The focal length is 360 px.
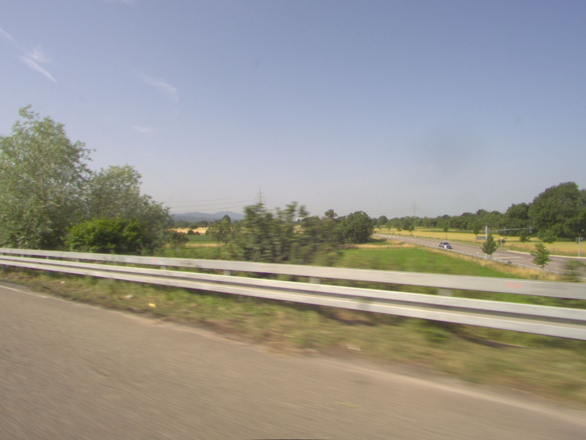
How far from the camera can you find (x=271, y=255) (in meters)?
9.11

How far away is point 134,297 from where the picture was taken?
796 centimetres

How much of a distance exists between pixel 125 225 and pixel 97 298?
1032 cm

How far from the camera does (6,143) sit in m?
16.6

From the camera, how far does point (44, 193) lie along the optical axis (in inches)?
681

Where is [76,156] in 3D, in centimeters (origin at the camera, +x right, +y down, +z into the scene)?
(-1088, -306, 1800)

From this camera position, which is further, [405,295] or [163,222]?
[163,222]

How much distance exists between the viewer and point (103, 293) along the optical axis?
27.2 ft

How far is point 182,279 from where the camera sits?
741cm

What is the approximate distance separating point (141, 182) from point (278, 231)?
12976mm

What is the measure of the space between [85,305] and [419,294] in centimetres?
725

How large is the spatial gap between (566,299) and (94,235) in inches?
640

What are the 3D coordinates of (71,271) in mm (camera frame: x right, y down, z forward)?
(-6165, 1371, 9926)

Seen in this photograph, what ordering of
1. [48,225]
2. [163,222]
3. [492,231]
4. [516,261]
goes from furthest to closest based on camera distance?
[516,261] > [492,231] > [163,222] > [48,225]

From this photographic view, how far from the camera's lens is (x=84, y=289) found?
9.23 metres

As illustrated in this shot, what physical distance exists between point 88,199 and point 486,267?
5512 cm

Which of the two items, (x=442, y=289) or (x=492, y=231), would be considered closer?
(x=442, y=289)

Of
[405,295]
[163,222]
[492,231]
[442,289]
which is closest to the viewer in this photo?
[442,289]

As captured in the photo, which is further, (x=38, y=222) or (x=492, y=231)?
(x=492, y=231)

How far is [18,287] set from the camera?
1019cm

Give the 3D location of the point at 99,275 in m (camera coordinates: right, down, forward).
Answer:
(-4.93, 1.37, 9.08)

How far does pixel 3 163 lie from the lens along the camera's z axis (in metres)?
16.8

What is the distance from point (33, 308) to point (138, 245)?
34.7ft
